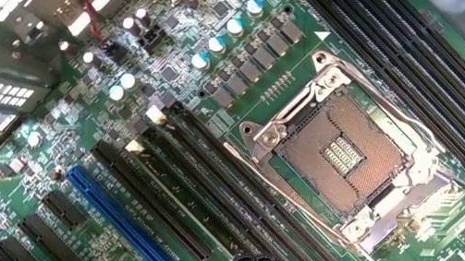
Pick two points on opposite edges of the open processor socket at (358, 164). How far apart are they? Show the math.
Actual span ~ 8.4 cm
Edges: (289, 102), (406, 208)
Span in pixels = sqrt((406 - 289)**2 + (208 - 102)**2) = 158 px
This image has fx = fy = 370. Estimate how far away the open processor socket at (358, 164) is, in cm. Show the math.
Distance = focal length * actual span / span in pixels = 370 * 8.4 / 158 = 19.7 cm
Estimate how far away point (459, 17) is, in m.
0.189
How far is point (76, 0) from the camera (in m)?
0.190
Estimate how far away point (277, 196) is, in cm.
20.6
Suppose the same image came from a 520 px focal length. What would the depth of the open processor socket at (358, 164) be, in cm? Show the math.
Distance = focal length * actual span / span in pixels = 520 * 8.4 / 158 = 27.6 cm
